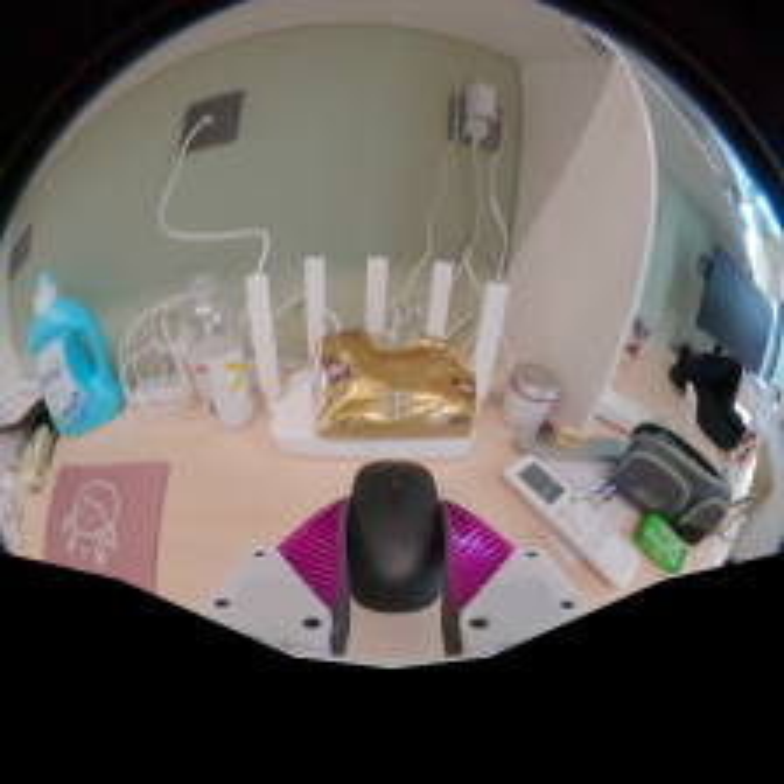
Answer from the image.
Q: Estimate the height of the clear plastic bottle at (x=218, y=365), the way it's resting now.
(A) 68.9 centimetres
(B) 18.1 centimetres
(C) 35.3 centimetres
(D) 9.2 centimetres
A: (B)
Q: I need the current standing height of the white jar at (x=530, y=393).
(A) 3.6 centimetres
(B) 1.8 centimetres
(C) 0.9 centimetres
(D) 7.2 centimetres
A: (D)
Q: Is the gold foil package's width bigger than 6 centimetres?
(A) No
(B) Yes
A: (B)
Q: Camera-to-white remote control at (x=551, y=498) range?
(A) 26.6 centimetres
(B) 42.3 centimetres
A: (A)
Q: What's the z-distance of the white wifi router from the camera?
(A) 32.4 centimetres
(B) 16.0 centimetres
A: (A)
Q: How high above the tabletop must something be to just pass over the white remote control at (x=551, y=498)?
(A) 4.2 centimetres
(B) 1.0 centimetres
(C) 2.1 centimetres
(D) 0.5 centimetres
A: (C)
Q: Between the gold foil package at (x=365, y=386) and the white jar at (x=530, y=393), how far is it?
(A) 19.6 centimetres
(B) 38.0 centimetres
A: (A)
